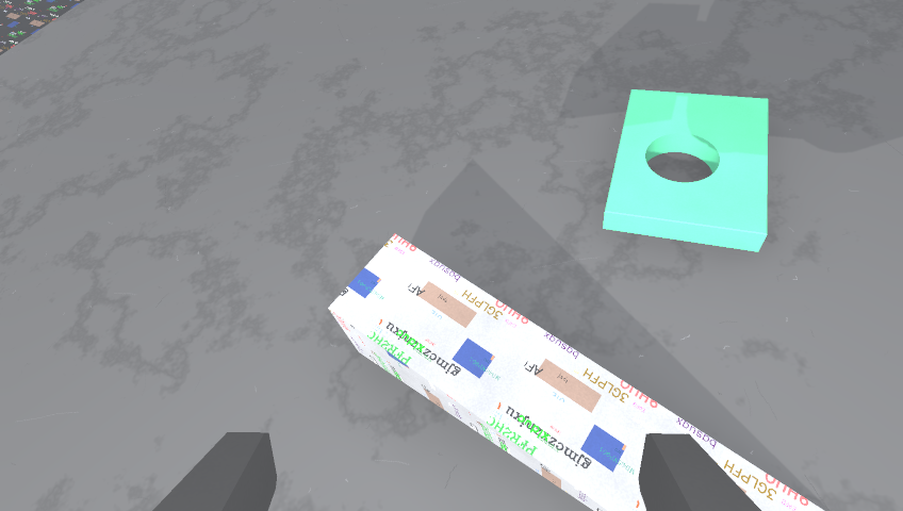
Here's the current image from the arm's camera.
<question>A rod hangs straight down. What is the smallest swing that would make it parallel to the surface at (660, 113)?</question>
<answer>Approx. 90 degrees</answer>
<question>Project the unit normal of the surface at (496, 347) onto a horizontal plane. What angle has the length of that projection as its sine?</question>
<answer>Approx. 12 degrees</answer>
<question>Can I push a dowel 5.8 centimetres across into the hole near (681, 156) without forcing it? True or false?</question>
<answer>False</answer>
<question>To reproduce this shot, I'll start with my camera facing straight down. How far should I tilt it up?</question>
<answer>Approx. 37 degrees</answer>
